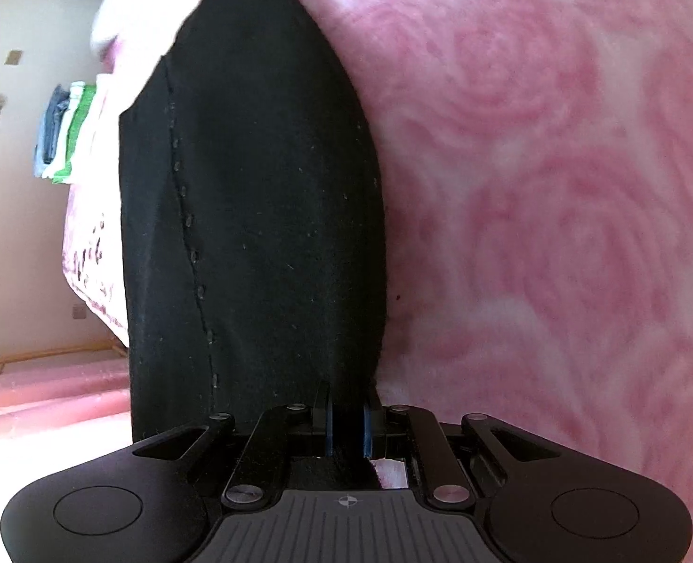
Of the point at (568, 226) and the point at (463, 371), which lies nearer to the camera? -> The point at (568, 226).
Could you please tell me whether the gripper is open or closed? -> It looks closed.
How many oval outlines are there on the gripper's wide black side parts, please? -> There are two oval outlines, one on each side.
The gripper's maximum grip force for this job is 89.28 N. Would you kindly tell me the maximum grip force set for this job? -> The maximum grip force for this job is 89.28 N.
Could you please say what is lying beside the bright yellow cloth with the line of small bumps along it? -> That cloth is black, not yellow.
